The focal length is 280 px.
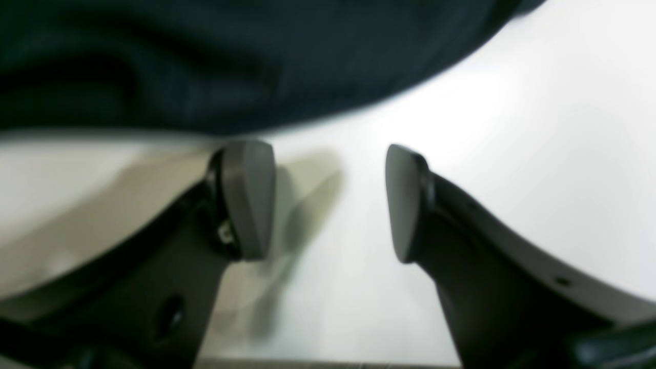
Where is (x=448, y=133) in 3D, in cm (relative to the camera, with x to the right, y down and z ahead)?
(6.1, -2.6, 14.3)

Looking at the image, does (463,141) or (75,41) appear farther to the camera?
(463,141)

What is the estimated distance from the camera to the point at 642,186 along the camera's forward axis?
0.633ft

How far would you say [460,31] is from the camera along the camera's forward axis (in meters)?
0.14

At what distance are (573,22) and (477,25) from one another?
67mm

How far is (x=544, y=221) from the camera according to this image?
0.558 ft

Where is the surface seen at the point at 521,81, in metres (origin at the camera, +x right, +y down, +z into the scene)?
(0.104, -0.056, 0.151)

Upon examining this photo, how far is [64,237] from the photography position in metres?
0.11

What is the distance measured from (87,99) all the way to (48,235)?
0.175 feet

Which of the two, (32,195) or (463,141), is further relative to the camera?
(463,141)

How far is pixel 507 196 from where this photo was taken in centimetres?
15.9

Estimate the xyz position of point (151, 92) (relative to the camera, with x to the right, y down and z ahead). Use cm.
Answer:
(-6.8, -3.5, 10.7)

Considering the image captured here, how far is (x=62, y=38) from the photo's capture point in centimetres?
9.5

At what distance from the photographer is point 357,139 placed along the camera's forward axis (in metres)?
0.13

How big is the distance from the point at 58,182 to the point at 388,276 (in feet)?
0.48

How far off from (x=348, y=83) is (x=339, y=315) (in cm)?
11.3

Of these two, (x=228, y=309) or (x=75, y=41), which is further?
(x=228, y=309)

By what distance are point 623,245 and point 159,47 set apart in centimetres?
30.3

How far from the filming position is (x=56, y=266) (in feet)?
0.35

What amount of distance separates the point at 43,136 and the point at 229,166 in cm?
8.1

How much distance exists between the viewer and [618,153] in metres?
0.18
